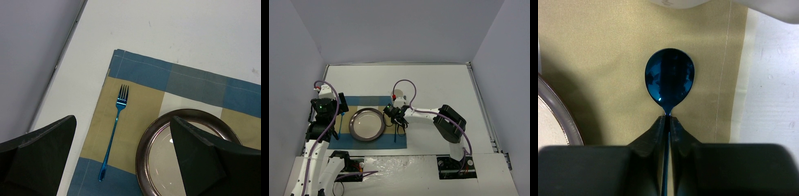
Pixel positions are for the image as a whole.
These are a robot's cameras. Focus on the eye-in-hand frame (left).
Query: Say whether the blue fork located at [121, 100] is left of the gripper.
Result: Yes
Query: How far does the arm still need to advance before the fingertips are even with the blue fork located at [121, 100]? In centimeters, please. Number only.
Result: 15.4
